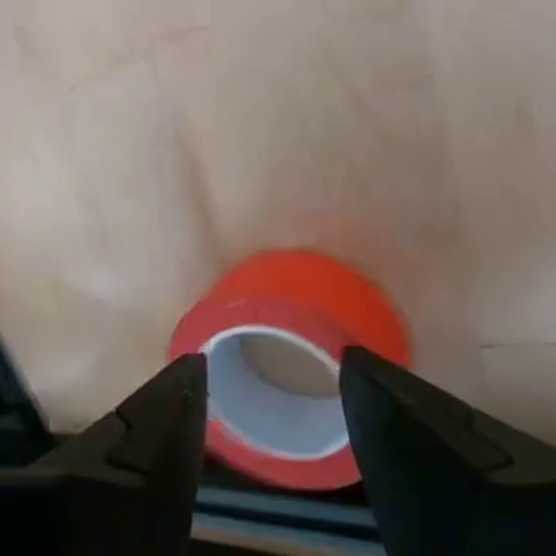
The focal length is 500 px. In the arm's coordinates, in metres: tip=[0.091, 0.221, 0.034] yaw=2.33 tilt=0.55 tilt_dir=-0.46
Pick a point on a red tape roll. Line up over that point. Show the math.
Red tape roll: at (292, 371)
Spot straight below the gripper: (285, 349)
Error right in the picture ≈ -0.007 m
Error up in the picture ≈ -0.026 m
Picture right, in the arm's axes = (cos(yaw), sin(yaw)) = (cos(2.33), sin(2.33)) = (-0.688, 0.725)
Picture up, in the arm's axes = (-sin(yaw), cos(yaw)) = (-0.725, -0.688)
Move = error right × picture right + error up × picture up = -0.007 × (-0.688, 0.725) + (-0.026) × (-0.725, -0.688) = (0.024, 0.013) m
New position = tip + move = (0.091, 0.221) + (0.024, 0.013) = (0.115, 0.234) m
Length of the move = √(0.024² + 0.013²) = 0.027 m
Lined up before moving (within 0.02 m)? 0.027 ≥ 0.02, so no
